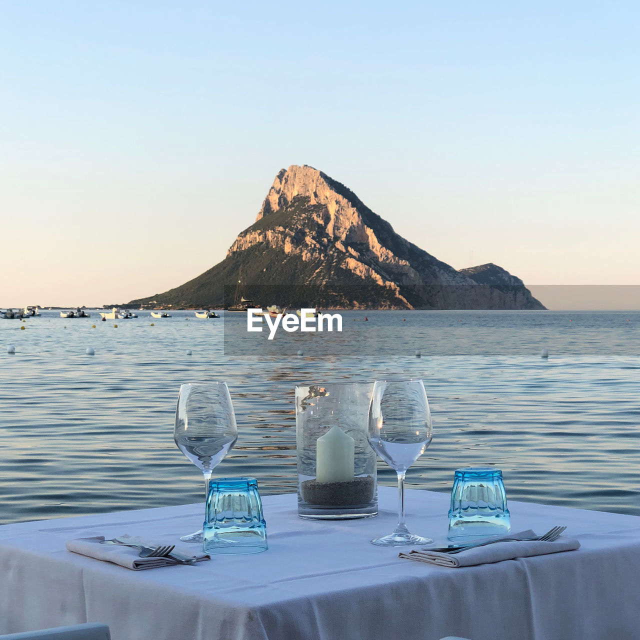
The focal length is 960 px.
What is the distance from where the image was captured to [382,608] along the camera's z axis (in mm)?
1413

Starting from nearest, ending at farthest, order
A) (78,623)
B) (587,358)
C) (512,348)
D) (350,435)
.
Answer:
(78,623), (350,435), (587,358), (512,348)

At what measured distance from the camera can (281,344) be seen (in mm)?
55594

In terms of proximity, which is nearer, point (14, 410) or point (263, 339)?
point (14, 410)

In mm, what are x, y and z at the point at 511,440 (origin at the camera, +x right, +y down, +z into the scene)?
(2119, 1338, 10594)

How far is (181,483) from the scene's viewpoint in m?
7.86

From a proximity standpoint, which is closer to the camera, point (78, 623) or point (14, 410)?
point (78, 623)

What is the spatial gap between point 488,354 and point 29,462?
3205cm

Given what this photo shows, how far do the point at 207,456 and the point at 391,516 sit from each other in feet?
1.49

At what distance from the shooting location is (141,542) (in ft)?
5.53

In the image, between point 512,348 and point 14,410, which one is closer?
point 14,410

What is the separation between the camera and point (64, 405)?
48.6 feet

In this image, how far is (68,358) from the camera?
105 ft

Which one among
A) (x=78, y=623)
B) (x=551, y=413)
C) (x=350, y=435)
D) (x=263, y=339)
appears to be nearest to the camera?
(x=78, y=623)

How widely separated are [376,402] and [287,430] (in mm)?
9976

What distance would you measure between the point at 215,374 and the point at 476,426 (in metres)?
13.1

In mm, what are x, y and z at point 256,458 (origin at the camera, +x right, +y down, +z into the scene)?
(-609, 1332, 9211)

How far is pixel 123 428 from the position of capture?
1169 centimetres

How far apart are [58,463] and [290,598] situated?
807 cm

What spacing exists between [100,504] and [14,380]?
14.8 m

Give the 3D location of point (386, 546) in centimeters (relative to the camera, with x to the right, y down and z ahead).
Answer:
(12, 40, 171)

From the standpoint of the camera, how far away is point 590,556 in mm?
1684

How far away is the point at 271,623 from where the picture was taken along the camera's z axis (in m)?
1.31
